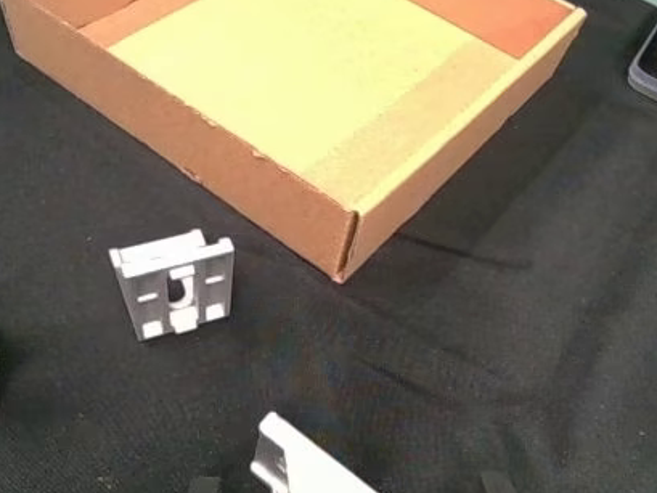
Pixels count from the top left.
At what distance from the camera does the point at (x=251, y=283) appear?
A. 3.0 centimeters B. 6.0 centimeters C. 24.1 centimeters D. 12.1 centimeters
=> C. 24.1 centimeters
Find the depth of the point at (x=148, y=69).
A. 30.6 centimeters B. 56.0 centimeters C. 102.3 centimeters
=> A. 30.6 centimeters
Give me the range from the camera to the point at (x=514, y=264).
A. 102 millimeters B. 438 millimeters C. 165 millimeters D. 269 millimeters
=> D. 269 millimeters
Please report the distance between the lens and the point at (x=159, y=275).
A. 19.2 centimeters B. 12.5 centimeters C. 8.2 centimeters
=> A. 19.2 centimeters
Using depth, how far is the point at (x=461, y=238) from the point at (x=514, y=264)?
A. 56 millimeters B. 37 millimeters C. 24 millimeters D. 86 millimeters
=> C. 24 millimeters
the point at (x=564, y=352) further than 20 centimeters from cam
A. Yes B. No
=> A. Yes
